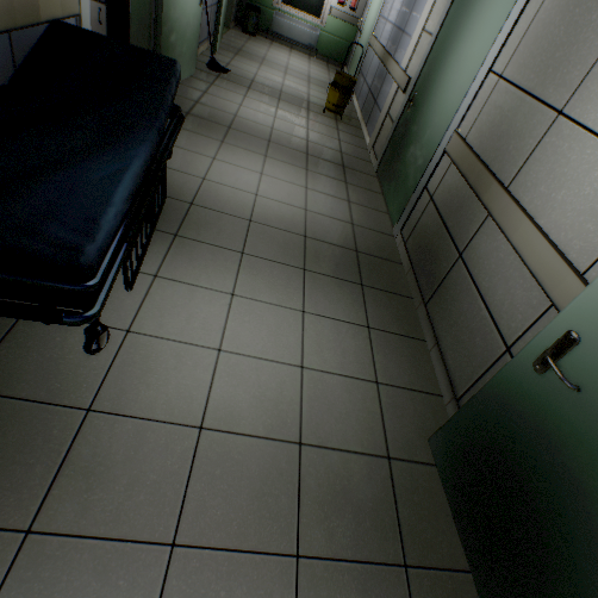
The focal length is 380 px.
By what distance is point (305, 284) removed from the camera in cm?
293

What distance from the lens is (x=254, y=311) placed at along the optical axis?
8.36 ft

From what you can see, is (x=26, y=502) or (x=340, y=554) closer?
(x=26, y=502)

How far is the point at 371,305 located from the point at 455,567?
1.76 m

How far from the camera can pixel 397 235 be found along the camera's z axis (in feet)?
12.9

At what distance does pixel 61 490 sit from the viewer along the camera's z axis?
1.50 m

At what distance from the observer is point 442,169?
3.34m

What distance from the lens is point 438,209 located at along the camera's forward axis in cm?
323

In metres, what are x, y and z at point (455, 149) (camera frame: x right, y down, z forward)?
(1.28, -1.22, 3.09)

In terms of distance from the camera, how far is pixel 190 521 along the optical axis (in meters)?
1.54

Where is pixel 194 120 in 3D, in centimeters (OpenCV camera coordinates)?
(-121, -209, 461)

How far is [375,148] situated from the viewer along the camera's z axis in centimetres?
559

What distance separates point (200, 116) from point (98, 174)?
3542 millimetres

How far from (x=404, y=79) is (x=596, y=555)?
5.19m

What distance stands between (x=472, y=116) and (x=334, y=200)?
1.57m

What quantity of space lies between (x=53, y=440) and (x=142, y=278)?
1.11 m

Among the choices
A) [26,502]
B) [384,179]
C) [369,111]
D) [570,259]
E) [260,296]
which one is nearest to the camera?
[26,502]

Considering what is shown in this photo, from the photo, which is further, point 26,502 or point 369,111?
point 369,111

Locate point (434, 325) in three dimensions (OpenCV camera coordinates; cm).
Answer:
(103, 20, 284)

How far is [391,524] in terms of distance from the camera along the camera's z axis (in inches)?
69.1

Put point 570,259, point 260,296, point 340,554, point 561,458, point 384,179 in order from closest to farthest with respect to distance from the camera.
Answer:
point 561,458
point 340,554
point 570,259
point 260,296
point 384,179

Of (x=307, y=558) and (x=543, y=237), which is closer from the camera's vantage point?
(x=307, y=558)

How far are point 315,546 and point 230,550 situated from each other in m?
0.36
